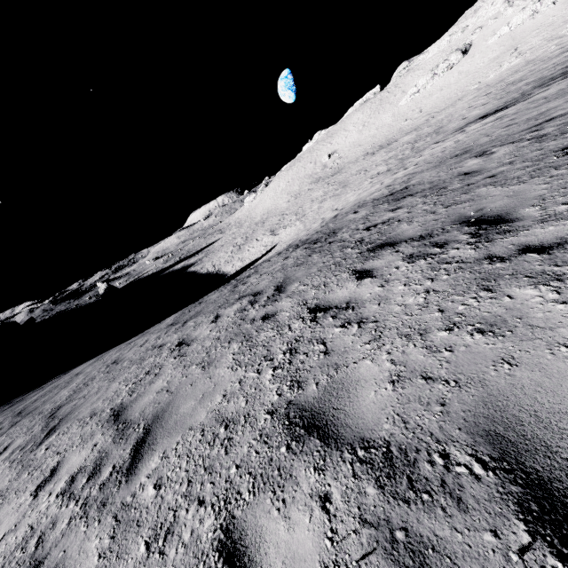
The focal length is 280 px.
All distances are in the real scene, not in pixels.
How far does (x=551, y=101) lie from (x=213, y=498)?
631 inches

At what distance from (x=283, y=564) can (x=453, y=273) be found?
10.9 feet

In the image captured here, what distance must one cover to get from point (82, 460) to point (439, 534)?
481 cm

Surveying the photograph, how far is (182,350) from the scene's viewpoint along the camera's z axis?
21.2 feet

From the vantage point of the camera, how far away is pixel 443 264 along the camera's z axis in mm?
3869

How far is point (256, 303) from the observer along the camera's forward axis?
22.2 ft

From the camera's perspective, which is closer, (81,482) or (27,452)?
(81,482)

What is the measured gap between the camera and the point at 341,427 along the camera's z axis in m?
2.38

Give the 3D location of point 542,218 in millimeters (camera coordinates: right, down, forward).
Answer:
(3275, -826, 3596)

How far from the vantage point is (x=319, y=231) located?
40.2ft

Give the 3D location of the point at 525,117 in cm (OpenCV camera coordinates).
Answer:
(887, -610, 1041)

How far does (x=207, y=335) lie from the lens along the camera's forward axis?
6.47m

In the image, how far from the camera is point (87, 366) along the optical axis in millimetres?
12766

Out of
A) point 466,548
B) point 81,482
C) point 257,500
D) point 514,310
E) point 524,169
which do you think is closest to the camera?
point 466,548

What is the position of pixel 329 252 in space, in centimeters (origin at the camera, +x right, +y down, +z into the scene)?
(122, -84, 761)

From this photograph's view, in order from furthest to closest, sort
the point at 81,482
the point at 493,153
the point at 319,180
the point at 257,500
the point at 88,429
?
the point at 319,180, the point at 493,153, the point at 88,429, the point at 81,482, the point at 257,500

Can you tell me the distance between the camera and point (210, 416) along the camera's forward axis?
11.5 ft

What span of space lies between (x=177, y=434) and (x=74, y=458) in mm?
2254

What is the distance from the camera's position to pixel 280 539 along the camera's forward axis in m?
1.87

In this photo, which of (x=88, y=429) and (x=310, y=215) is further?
(x=310, y=215)

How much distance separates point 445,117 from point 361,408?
150 ft

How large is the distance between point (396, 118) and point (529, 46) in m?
22.2

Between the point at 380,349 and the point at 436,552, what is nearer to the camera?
the point at 436,552
